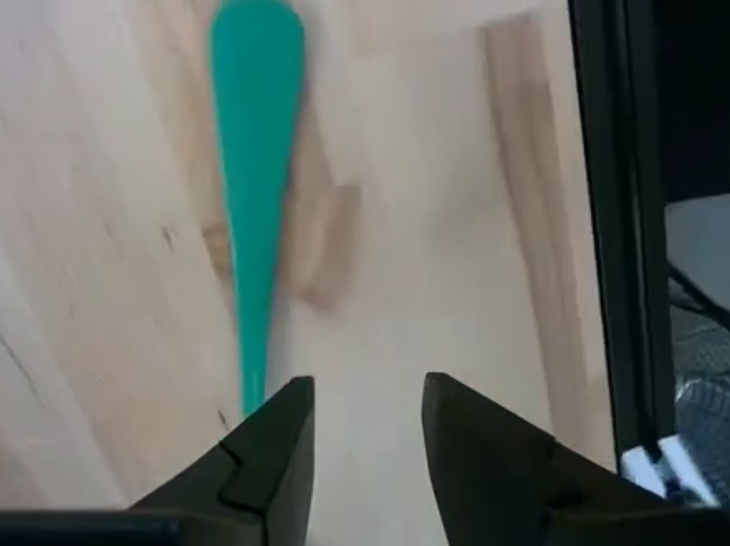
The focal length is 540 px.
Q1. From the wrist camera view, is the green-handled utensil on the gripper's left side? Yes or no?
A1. Yes

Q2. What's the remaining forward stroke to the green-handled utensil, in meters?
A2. 0.029 m or so.

